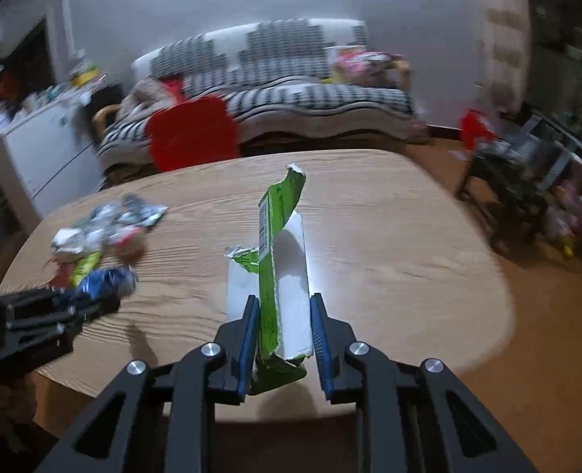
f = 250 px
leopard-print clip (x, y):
Not visible.
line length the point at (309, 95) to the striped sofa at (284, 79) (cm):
45
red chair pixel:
(193, 133)
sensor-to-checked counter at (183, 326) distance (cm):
No checked counter in this image.
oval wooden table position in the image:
(365, 228)
